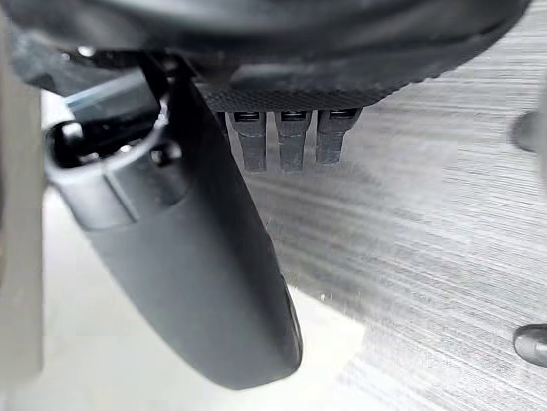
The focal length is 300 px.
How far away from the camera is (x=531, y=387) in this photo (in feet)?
1.644

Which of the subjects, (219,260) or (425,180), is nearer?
(219,260)

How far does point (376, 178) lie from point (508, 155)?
0.221m

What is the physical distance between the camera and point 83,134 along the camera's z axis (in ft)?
0.167

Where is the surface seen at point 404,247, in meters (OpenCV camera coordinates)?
(0.262, 0.085, 0.605)

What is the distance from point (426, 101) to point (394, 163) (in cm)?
12.7

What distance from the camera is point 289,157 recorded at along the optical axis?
0.165 meters

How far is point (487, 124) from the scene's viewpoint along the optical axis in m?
0.505

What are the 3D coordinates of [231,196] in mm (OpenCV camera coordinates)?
(-8, -2, 60)

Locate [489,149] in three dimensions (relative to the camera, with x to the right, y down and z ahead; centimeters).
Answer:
(36.7, -9.6, 50.7)

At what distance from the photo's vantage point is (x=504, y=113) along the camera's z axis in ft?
1.607

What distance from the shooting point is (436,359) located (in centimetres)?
58.5

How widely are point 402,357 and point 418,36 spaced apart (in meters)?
0.713

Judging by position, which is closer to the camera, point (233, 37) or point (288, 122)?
point (233, 37)

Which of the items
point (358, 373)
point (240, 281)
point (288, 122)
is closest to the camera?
point (240, 281)

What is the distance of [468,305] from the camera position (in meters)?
0.547

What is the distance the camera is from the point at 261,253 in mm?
69

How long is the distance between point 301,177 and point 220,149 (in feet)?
2.239

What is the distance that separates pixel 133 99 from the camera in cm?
4.8

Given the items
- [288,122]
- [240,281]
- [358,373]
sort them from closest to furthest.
1. [240,281]
2. [288,122]
3. [358,373]

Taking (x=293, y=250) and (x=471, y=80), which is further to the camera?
(x=293, y=250)

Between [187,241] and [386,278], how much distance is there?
0.648m

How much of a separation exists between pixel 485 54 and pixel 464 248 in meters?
0.337
